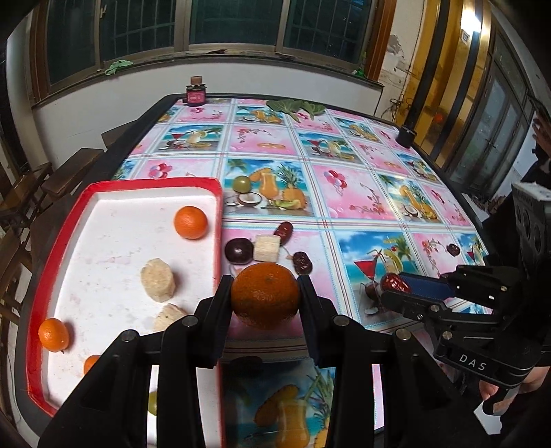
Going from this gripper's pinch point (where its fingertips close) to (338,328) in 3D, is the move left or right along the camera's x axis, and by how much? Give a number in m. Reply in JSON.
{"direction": "right", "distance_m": 0.029}

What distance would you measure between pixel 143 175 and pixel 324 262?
0.30 metres

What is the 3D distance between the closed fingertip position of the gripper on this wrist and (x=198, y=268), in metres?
0.10

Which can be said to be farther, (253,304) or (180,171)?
(180,171)

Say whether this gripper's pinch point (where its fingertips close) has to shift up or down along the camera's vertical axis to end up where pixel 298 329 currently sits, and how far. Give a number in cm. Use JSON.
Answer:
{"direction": "down", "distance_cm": 6.1}

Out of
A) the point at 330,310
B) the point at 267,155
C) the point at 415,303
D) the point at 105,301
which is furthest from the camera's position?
the point at 267,155

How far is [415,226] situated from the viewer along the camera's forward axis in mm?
295

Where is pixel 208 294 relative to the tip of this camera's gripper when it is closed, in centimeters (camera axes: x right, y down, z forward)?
(-5.3, 3.0, 5.8)

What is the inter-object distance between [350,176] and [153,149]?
0.37 m

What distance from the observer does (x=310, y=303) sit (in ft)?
0.30

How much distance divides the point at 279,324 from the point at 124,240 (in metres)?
0.21

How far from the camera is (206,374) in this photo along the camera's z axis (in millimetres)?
138

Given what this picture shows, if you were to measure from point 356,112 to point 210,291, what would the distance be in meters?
0.79

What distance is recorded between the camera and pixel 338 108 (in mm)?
649

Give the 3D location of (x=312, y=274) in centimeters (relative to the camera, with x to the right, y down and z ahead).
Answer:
(5.2, 5.2, 22.0)

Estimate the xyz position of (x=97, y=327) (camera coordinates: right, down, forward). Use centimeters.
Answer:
(-16.2, 9.9, 14.0)

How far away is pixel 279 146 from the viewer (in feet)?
1.28

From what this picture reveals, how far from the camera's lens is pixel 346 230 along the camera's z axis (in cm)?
26.9

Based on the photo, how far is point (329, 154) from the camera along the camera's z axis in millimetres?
397

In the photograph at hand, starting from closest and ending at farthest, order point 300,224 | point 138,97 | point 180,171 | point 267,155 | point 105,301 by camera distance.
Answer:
point 105,301 < point 300,224 < point 180,171 < point 267,155 < point 138,97

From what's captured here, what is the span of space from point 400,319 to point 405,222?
0.18 meters

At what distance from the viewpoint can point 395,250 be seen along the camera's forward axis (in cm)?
25.5

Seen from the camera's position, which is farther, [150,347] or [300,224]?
[300,224]

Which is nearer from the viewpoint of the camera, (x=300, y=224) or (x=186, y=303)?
(x=186, y=303)

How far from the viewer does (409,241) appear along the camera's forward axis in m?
0.27

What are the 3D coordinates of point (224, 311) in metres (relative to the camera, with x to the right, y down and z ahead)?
(-0.018, 0.039, 0.089)

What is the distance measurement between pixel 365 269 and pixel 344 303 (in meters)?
0.06
